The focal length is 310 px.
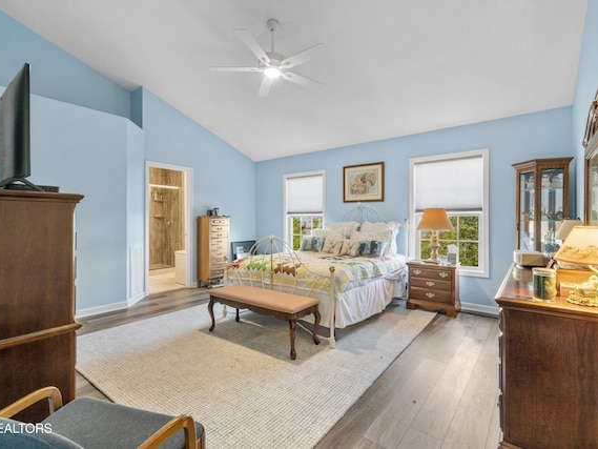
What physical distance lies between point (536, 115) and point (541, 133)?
0.25m

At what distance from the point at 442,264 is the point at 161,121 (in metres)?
5.16

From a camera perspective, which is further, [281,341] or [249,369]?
[281,341]

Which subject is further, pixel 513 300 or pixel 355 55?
pixel 355 55

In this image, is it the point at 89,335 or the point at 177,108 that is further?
the point at 177,108

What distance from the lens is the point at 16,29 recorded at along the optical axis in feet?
13.7

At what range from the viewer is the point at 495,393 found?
238 cm

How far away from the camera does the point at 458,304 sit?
435cm

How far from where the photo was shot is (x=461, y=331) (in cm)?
364

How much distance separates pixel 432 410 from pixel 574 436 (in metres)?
0.82

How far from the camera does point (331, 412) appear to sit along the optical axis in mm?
2132

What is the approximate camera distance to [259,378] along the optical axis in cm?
256

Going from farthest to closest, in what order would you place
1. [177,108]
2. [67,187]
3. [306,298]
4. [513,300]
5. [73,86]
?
[177,108], [73,86], [67,187], [306,298], [513,300]

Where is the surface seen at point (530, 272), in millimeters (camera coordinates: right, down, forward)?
(1965, 411, 2636)

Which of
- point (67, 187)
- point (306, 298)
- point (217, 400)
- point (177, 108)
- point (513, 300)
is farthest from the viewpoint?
point (177, 108)

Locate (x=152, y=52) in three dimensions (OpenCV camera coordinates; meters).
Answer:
(-2.04, -2.41, 4.22)

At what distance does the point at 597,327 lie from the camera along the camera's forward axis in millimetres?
1474

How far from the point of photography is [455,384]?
251cm

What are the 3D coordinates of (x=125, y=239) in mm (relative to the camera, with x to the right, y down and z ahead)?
(-2621, 222, 4563)

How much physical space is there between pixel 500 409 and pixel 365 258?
2629 millimetres

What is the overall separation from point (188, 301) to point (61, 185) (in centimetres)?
238

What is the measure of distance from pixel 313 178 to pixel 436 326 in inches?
143

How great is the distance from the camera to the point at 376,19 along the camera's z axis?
10.0 ft
